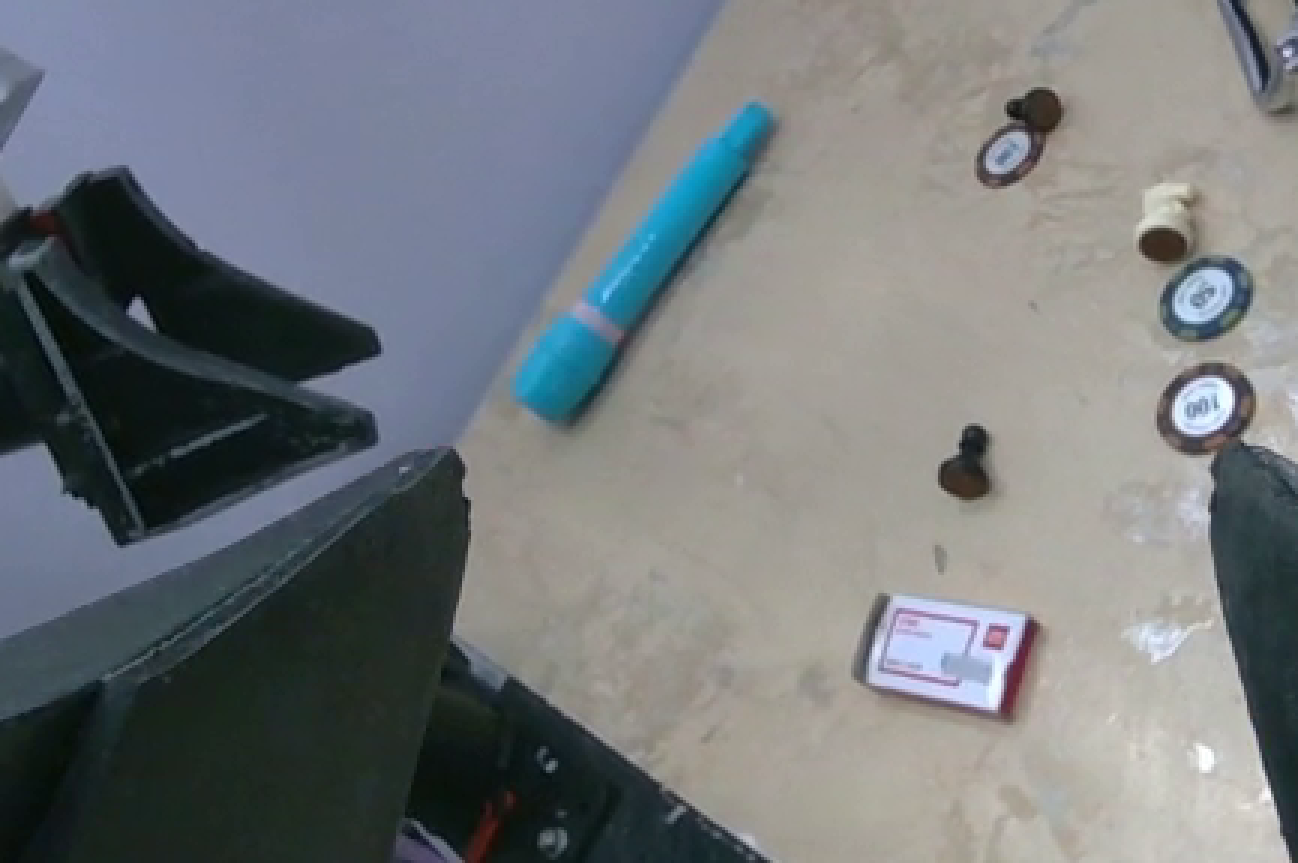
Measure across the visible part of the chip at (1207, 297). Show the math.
True span ≈ 3.9 cm
Endpoints: (1172, 333), (1240, 265)
Span in pixels = √((1240 − 1172)² + (333 − 265)²) = 96 px
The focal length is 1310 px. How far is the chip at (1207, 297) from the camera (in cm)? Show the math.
Depth = focal length × true span ÷ span in pixels = 1310 × 3.9 ÷ 96 = 53.2 cm
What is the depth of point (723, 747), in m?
0.58
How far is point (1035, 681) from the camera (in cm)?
49.4
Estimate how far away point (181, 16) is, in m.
0.79
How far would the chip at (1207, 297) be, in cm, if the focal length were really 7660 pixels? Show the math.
Depth = focal length × true span ÷ span in pixels = 7660 × 3.9 ÷ 96 = 311.2 cm
